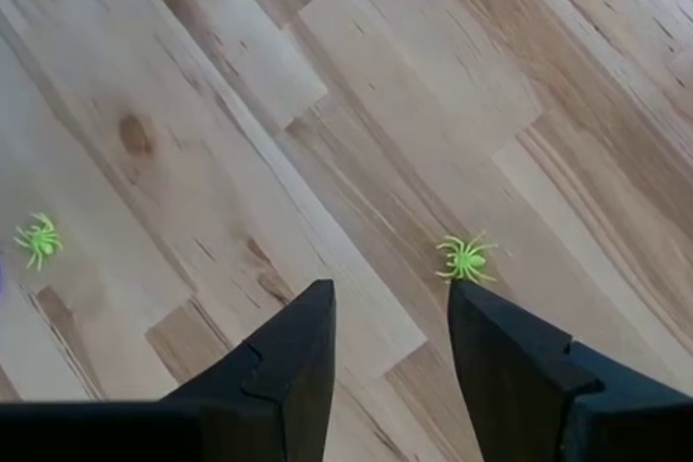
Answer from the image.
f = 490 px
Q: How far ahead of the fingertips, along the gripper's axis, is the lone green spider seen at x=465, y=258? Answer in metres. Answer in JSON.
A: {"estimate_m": 0.145}
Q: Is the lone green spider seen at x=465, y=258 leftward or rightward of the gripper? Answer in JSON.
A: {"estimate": "right"}
